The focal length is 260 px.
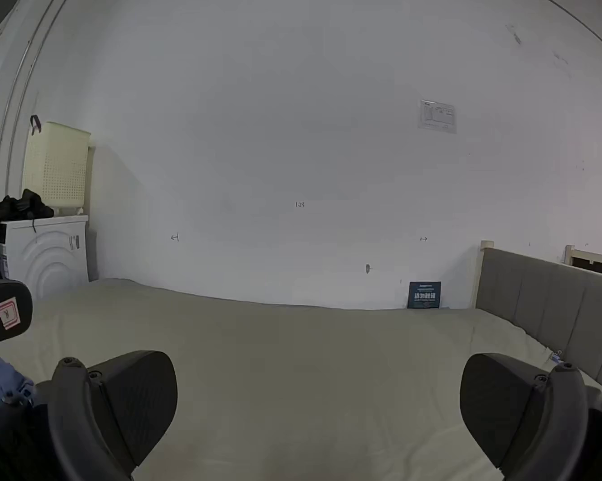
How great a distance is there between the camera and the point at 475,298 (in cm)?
108.0

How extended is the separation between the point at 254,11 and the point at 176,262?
1.486m

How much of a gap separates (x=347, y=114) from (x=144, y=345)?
1.245 metres

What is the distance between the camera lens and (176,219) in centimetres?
122.6

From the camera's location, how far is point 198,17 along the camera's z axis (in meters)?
1.103

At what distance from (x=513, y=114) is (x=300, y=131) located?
1262 millimetres

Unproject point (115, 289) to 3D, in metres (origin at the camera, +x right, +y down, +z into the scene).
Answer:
(-0.939, 0.256, 1.066)

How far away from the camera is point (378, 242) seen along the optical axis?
1163 millimetres

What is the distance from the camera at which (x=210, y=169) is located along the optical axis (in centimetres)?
118.7

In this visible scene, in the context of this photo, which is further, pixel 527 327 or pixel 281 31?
pixel 281 31

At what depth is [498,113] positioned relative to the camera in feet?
3.383

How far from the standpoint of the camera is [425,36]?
101.5cm

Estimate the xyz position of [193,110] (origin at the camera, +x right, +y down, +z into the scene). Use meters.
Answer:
(-0.579, -0.675, 1.164)

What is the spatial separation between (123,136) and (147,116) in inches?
7.86

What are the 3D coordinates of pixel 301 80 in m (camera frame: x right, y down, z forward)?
(-0.013, -0.791, 1.108)

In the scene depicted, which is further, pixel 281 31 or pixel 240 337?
pixel 281 31

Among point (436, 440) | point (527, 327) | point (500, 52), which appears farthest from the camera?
point (500, 52)

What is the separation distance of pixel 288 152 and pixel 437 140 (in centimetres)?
74.5

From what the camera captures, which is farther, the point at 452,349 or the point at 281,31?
the point at 281,31

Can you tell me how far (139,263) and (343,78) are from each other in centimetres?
146.8

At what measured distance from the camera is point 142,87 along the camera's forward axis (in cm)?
117.2

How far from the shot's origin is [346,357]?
2.318ft

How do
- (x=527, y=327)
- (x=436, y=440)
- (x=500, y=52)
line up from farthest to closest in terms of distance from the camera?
(x=500, y=52) > (x=527, y=327) > (x=436, y=440)
